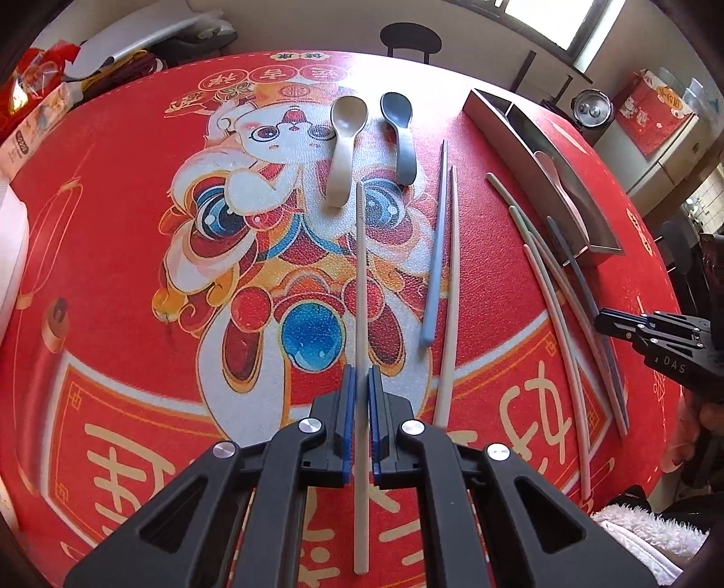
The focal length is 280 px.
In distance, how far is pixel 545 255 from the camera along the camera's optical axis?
206 millimetres

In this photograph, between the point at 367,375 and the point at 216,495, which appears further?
the point at 367,375

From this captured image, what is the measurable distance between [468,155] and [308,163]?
0.562ft

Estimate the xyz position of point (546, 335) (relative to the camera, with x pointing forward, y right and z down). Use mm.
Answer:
(178, 143, 26)

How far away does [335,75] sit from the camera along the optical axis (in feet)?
0.969

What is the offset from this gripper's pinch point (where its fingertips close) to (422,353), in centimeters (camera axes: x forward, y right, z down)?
(2.6, 3.6, -0.5)

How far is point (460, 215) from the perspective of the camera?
0.209 m

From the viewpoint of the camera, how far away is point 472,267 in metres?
0.189

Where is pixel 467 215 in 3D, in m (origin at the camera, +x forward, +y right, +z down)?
(0.211, 0.089, -0.071)

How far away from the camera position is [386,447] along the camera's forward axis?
0.071 m

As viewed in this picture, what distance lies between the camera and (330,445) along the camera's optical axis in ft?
0.240

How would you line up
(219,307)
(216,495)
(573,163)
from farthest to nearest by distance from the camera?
1. (573,163)
2. (219,307)
3. (216,495)

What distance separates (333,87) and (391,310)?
0.980 feet

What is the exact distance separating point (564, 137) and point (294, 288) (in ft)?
2.112

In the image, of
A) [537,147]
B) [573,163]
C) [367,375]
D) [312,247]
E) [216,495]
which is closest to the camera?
[216,495]

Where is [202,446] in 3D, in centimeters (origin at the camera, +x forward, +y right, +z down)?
(11.3, -8.2, 7.5)

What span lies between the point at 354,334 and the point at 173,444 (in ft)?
0.399

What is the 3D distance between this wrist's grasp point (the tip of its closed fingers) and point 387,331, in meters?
0.036

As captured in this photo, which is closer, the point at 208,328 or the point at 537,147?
the point at 208,328

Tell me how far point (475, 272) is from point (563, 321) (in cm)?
8.9

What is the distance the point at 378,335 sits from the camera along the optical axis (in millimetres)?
156

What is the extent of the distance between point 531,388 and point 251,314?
0.186 metres

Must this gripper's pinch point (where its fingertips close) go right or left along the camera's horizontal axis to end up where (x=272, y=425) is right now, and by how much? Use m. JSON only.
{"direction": "left", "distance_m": 0.044}

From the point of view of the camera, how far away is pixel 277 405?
131 mm

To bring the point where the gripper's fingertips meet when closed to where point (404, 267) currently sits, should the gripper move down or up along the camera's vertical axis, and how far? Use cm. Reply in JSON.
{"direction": "up", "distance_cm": 5.7}

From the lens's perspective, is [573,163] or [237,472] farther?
[573,163]

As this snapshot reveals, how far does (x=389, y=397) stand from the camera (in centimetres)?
9.7
